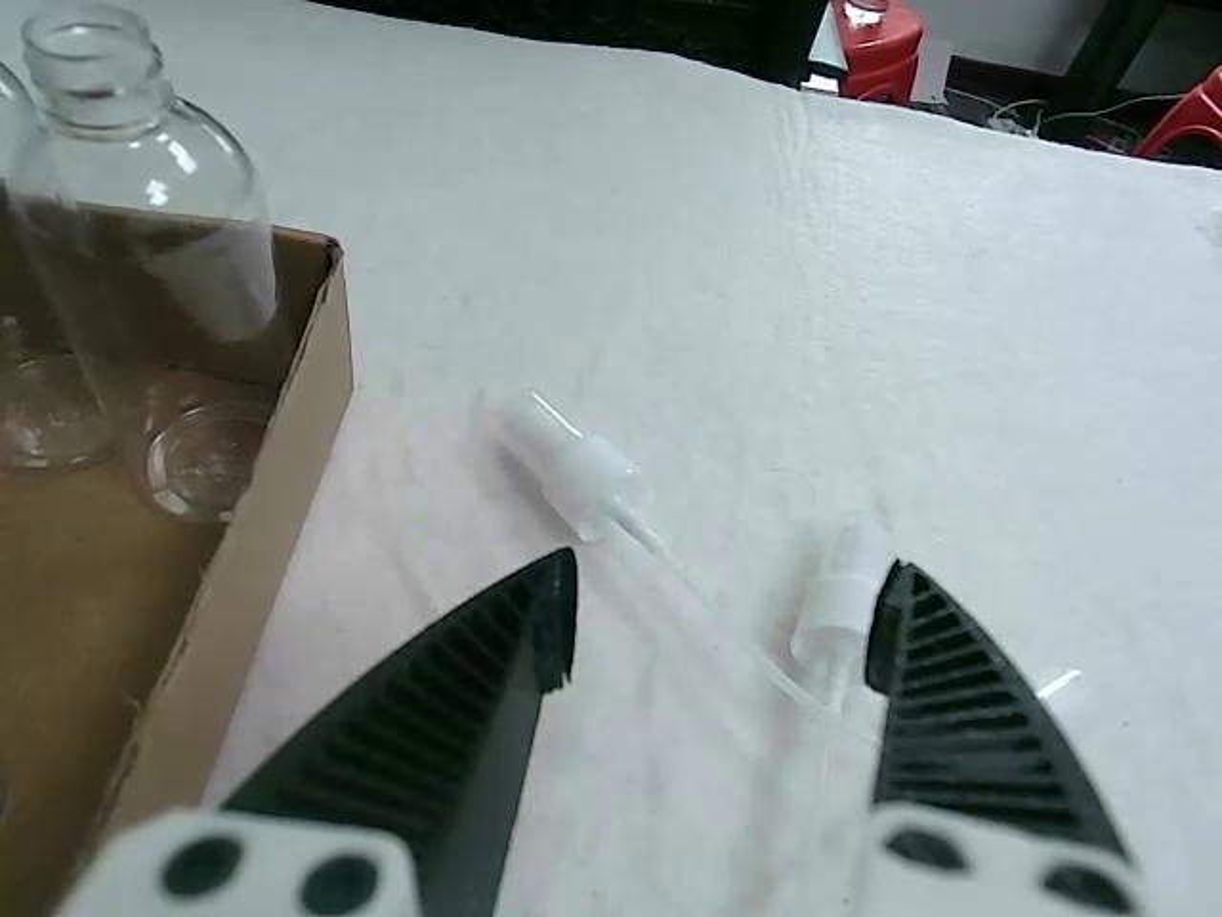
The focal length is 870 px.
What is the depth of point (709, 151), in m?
0.342
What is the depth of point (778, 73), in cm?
53.1
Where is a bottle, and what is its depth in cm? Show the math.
Location: (138, 199)
Endpoints: (55, 303), (262, 205)
Apparent size = √((262 − 55)² + (303 − 205)²) = 229 px
Physical size ≈ 4.1 cm
Distance from the camera = focal length × physical size / apparent size = 870 × 4.1 / 229 = 15.6 cm
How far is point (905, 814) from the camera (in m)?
0.079
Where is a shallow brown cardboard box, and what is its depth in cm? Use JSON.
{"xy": [134, 610], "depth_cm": 19.5}
